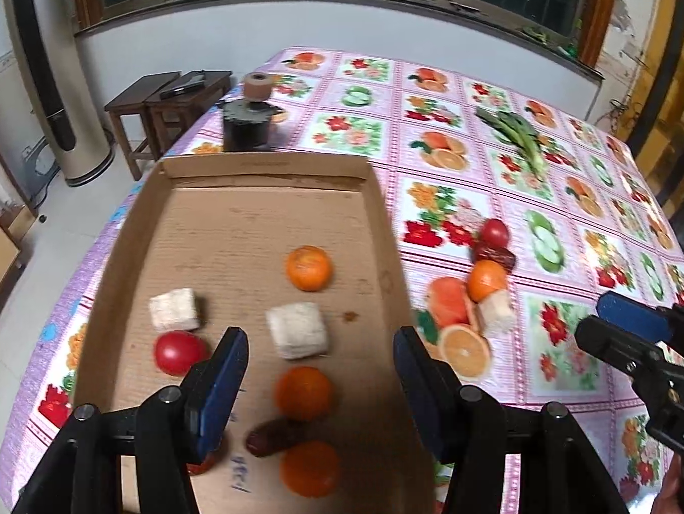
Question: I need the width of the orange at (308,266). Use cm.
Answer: 3.3 cm

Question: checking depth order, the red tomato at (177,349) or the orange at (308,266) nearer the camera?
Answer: The red tomato

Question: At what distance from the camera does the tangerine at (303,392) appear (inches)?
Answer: 6.3 in

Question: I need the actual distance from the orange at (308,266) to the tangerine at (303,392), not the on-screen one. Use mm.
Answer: 86 mm

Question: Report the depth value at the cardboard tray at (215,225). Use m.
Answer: 0.262 m

